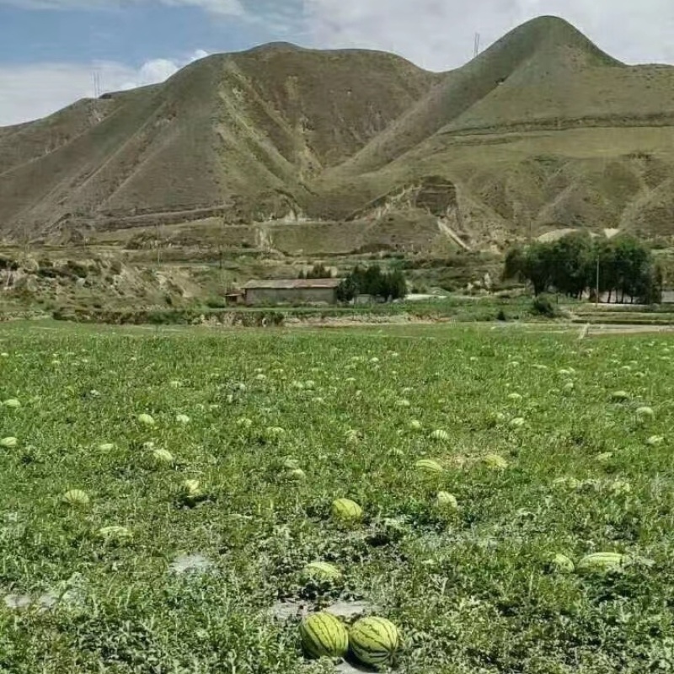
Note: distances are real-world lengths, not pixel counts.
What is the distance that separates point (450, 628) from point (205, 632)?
5.12ft

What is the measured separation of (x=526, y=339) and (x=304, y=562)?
2409cm

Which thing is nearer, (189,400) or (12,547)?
(12,547)

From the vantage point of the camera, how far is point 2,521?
719 cm

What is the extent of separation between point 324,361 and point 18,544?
13761 millimetres

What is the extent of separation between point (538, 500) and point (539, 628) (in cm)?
256

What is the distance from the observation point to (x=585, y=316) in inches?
2625

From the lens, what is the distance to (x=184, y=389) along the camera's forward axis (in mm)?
14703

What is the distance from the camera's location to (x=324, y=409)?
1253 centimetres

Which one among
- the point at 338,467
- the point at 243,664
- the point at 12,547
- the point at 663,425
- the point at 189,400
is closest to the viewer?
the point at 243,664

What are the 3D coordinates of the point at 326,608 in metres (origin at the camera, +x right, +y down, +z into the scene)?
(-0.07, 1.88, 5.68)

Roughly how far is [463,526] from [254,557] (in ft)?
6.23

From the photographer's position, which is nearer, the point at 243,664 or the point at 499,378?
the point at 243,664

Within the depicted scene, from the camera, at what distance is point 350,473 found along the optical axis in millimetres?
8844

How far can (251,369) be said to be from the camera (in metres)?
18.0

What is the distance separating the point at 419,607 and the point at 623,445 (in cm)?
546

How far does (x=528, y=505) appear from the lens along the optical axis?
7645 millimetres

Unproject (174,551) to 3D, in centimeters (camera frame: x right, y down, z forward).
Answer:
(-131, 173, 661)

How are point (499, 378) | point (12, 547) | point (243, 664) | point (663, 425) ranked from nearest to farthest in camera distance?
point (243, 664), point (12, 547), point (663, 425), point (499, 378)

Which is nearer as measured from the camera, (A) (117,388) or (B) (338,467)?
(B) (338,467)

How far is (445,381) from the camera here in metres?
16.1

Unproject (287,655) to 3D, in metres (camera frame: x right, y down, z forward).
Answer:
(-0.30, 1.93, 4.97)

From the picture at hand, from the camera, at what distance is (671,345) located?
2680 centimetres
